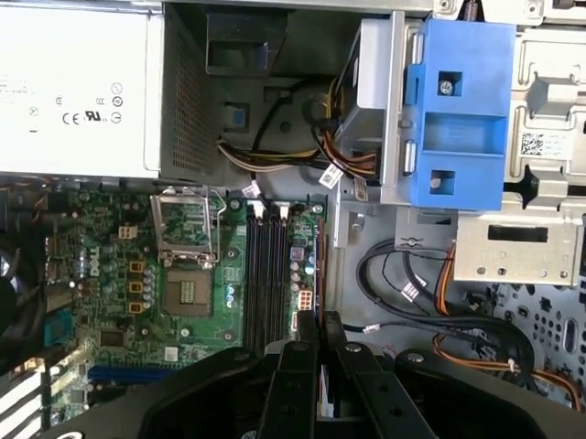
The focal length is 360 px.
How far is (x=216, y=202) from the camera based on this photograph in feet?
1.029

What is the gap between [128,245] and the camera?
0.317m

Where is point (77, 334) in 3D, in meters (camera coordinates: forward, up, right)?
(0.324, -0.100, -0.196)

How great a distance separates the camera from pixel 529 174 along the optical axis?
168 millimetres

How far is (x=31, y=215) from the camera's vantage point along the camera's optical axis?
0.272 metres

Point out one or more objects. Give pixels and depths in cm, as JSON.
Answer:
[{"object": "thin strip", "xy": [321, 273], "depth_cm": 31.6}]

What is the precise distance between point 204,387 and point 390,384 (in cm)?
4.8

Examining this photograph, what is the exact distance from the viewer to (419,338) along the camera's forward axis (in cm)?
32.8

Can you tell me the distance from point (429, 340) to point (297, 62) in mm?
264

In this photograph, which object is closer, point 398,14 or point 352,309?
point 398,14

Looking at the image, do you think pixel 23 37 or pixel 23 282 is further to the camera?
pixel 23 282

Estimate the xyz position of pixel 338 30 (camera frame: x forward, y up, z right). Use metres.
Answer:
(0.190, 0.102, 0.024)

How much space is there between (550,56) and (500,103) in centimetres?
3.9

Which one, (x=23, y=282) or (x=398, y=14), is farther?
(x=23, y=282)

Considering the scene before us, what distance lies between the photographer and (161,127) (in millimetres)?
171

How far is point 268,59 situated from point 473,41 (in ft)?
0.300

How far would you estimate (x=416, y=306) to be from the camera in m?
0.331

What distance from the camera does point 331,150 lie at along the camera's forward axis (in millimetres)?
276
